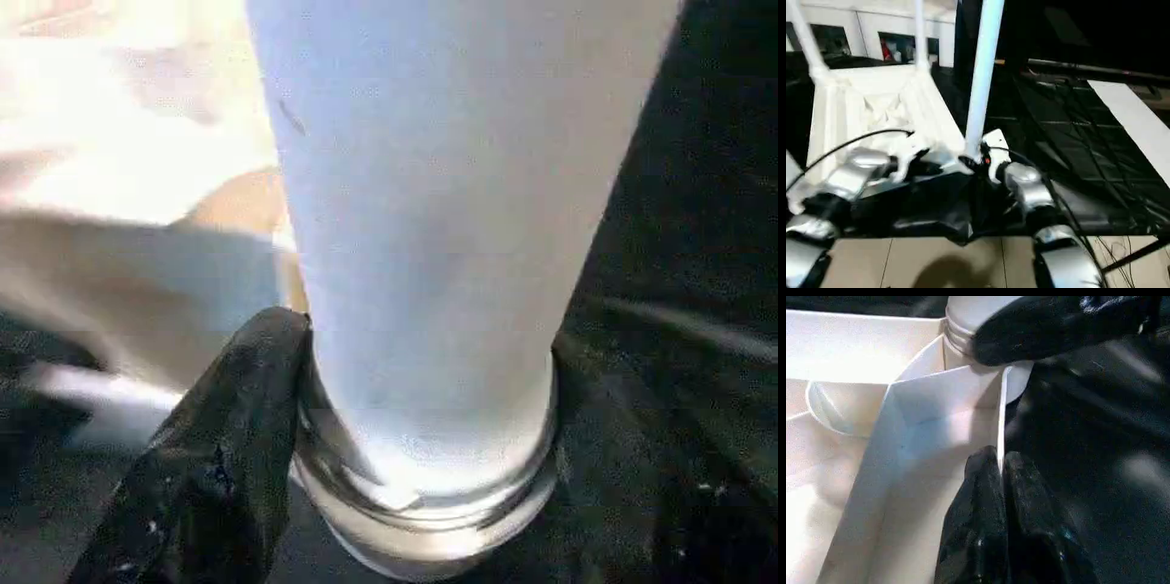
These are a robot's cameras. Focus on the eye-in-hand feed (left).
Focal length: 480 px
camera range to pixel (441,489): 8.9 centimetres.
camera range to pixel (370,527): 9.3 centimetres.
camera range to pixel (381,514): 9.2 centimetres.
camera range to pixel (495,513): 9.1 centimetres.
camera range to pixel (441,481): 8.8 centimetres.
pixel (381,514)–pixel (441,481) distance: 1.4 centimetres.
